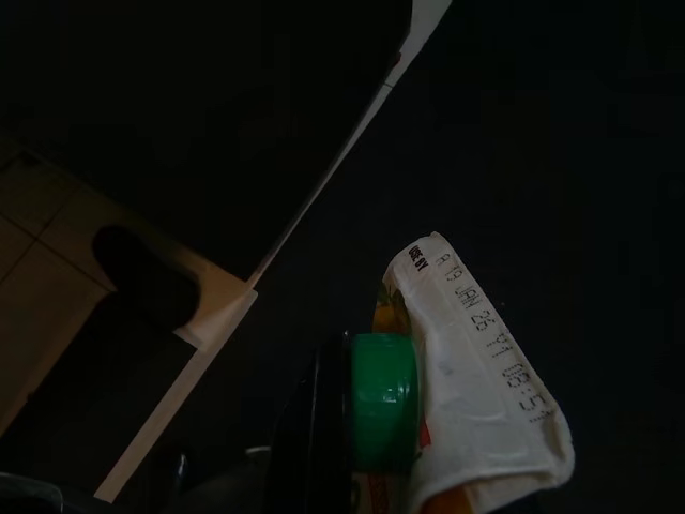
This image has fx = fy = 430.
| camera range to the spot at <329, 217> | 71.7 cm |
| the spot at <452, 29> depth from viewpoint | 77.5 cm |
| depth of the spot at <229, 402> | 65.5 cm |
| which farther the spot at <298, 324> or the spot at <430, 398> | the spot at <298, 324> |
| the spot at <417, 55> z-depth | 77.5 cm |
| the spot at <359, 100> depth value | 74.5 cm |
